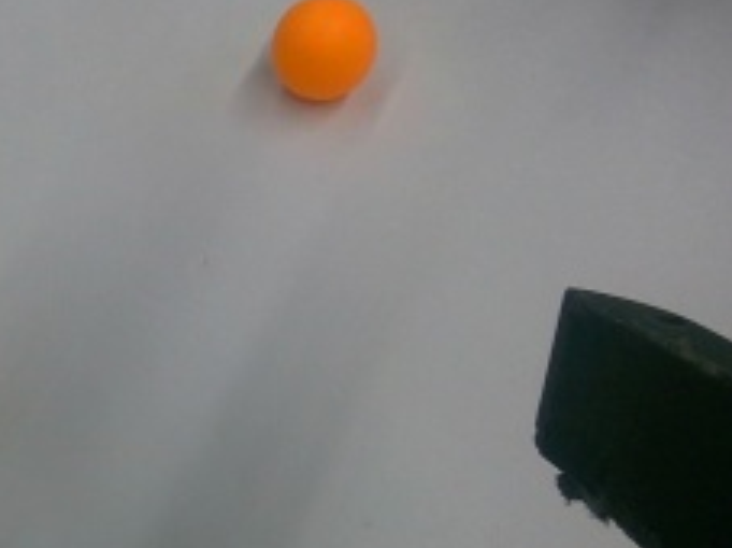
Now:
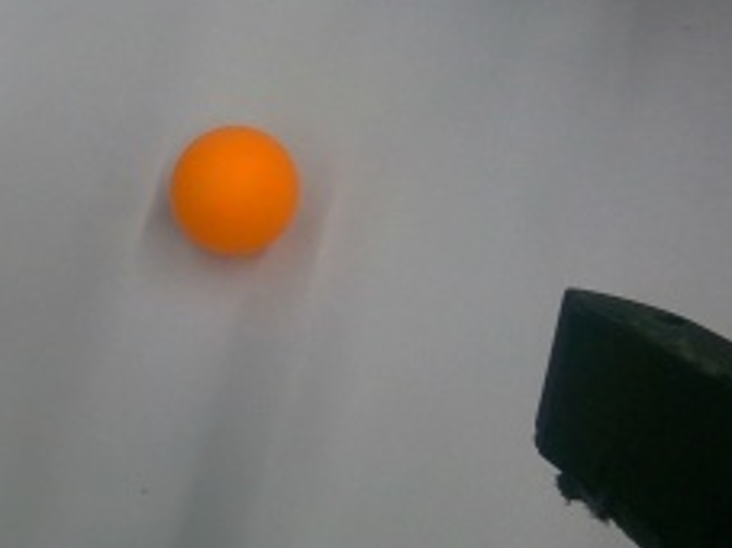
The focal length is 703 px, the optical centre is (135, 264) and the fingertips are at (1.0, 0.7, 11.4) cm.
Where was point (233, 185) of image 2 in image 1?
[323, 36]
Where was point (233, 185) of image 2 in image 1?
[324, 36]
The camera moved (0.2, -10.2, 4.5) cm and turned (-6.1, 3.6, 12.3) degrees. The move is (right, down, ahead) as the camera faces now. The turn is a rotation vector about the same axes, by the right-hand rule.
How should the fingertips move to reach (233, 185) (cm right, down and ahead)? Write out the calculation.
Match in image 1: (323, 36)
Lens distortion: small
Without the rotation = (323, 36) rotated by (6.1, -3.6, -12.3) degrees = (222, -78)
Shift in y = -78 - 185 = -263 px
Pixels from centre = -78 - 264 = -342 px
Depth = (focal length × move down - pixels from centre × move ahead) / shift = (703 × (-10.2) - (-342) × 4.5) / (-263) = (-7170.6 - (-1539)) / (-263) = -5631.6 / (-263) = 21.4 cm
Right of the camera = (x - centre x) × depth / focal length = (233 - 135) × 21.4 / 703 = 3.0 cm
Down from the camera = (y - centre y) × depth / focal length = (185 - 264) × 21.4 / 703 = -2.4 cm
From the fingertips = (right, down, depth) - fingertips = (3.0, -2.4, 21.4) - (1.0, 0.7, 11.4) = (2.0, -3.1, 10.0) cm
Would closing now pinch that exact spot? no
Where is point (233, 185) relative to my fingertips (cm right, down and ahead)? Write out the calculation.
Match in image 1: (324, 36)
Lens distortion: small
Without the rotation = (324, 36) rotated by (6.1, -3.6, -12.3) degrees = (223, -78)
Shift in y = -78 - 185 = -263 px
Pixels from centre = -78 - 264 = -342 px
Depth = (focal length × move down - pixels from centre × move ahead) / shift = (703 × (-10.2) - (-342) × 4.5) / (-263) = (-7170.6 - (-1539)) / (-263) = -5631.6 / (-263) = 21.4 cm
Right of the camera = (x - centre x) × depth / focal length = (233 - 135) × 21.4 / 703 = 3.0 cm
Down from the camera = (y - centre y) × depth / focal length = (185 - 264) × 21.4 / 703 = -2.4 cm
From the fingertips = (right, down, depth) - fingertips = (3.0, -2.4, 21.4) - (1.0, 0.7, 11.4) = (2.0, -3.1, 10.0) cm
Would closing now pinch that exact spot? no
